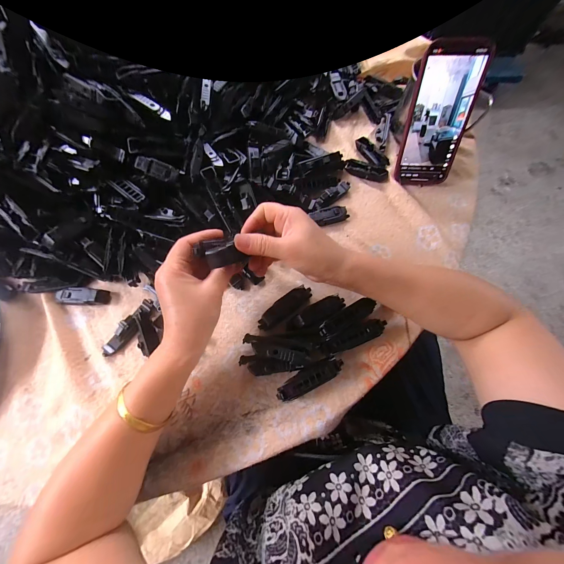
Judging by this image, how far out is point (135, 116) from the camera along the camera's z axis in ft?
1.01

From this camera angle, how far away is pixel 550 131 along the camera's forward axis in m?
0.90

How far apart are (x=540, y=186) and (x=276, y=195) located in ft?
3.58

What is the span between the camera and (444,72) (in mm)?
295

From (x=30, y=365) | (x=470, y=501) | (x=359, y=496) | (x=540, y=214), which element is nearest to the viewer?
(x=470, y=501)

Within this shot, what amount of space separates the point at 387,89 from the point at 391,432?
1.838ft

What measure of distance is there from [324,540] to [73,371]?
1.039 ft

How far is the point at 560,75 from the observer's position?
0.85 m

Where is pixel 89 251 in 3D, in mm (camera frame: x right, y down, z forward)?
(-244, -39, 315)

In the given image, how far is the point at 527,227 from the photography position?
0.91 meters

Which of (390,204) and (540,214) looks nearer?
(390,204)

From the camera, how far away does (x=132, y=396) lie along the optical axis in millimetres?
225

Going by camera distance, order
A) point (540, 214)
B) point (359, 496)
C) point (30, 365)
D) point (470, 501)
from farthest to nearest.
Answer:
point (540, 214) > point (30, 365) > point (359, 496) > point (470, 501)

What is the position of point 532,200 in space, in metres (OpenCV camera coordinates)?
(0.905, -0.293, 0.897)

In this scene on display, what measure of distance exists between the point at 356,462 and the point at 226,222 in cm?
31.2

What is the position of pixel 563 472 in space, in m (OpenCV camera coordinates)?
(0.198, 0.135, 0.175)

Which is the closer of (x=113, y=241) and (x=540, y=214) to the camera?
(x=113, y=241)

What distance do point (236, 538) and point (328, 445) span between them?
0.591 ft

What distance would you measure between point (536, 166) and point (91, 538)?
4.683ft

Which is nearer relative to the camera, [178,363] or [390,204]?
[178,363]

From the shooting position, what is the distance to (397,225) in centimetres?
35.9

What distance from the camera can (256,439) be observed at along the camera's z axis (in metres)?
0.28

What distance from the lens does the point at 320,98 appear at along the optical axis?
1.380 ft
